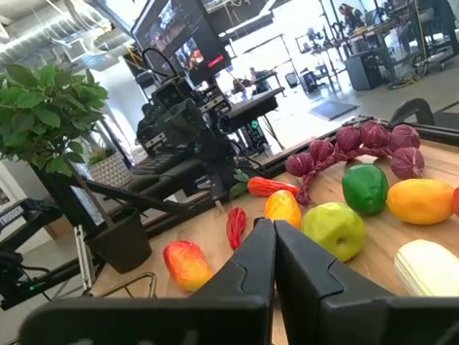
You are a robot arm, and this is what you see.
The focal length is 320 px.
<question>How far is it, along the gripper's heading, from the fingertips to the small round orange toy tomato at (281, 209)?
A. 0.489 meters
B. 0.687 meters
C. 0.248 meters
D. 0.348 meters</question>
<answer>D</answer>
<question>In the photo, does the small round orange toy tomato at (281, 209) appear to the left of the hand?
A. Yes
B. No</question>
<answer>B</answer>
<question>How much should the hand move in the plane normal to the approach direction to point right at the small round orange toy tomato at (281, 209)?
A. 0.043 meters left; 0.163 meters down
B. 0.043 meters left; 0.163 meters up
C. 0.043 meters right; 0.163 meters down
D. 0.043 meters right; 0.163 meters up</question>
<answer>C</answer>
